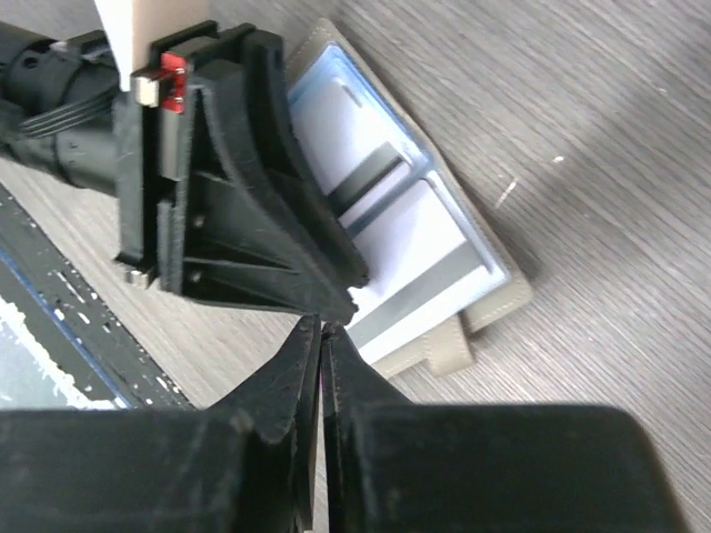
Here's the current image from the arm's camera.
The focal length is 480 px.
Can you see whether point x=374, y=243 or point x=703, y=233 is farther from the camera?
point x=374, y=243

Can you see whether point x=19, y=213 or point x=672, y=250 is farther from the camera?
point x=19, y=213

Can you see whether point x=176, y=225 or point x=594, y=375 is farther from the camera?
point x=594, y=375

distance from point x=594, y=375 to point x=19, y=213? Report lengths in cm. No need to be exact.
43 cm

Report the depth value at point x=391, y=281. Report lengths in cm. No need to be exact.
25 cm

